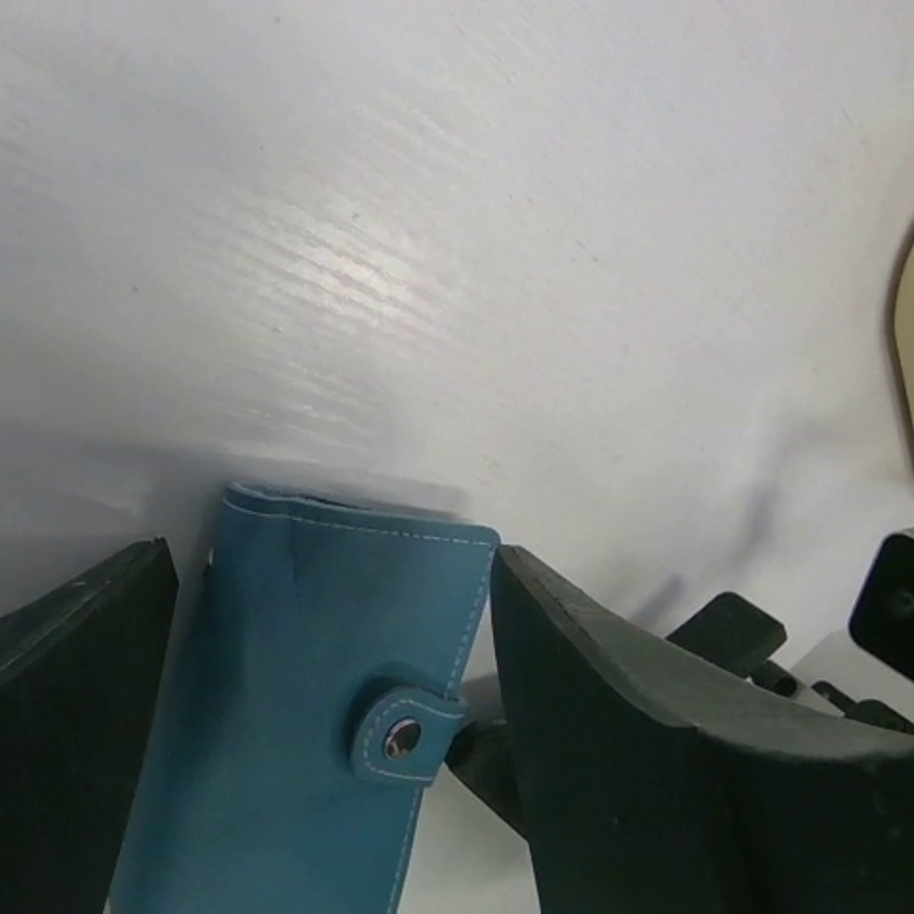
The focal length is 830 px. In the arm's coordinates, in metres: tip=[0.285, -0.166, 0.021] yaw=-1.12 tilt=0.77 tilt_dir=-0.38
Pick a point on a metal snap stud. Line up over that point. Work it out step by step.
Metal snap stud: at (400, 741)
Going straight down, the gripper lands at: (307, 543)
Gap right in the image ≈ 0.018 m
Gap up in the image ≈ -0.051 m
Image right, in the arm's axes = (cos(yaw), sin(yaw)) = (cos(-1.12), sin(-1.12)) = (0.436, -0.900)
Image up, in the arm's axes = (-sin(yaw), cos(yaw)) = (0.900, 0.436)
Move = gap right × image right + gap up × image up = 0.018 × (0.436, -0.900) + (-0.051) × (0.900, 0.436) = (-0.038, -0.038) m
Target = tip + move = (0.285, -0.166) + (-0.038, -0.038) = (0.247, -0.204) m
Length of the move = √((-0.038)² + (-0.038)²) = 0.054 m
Lined up already (within 0.02 m)? 0.054 ≥ 0.02, so no
